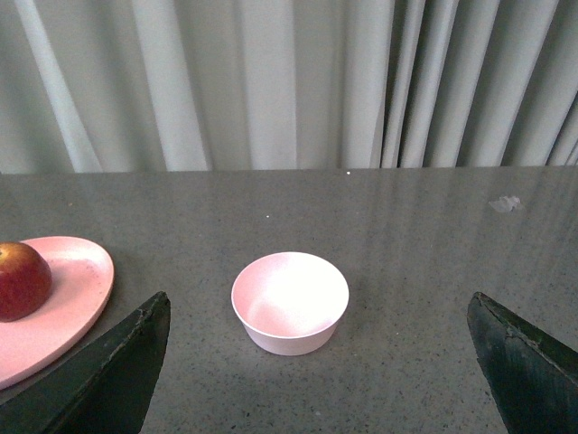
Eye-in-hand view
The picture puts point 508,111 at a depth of 25.2 in.
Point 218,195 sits 25.7 in from the camera.
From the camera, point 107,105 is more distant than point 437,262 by 7.6 in.
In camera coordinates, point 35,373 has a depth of 13.4 in.
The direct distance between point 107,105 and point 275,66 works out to 12.8 in.
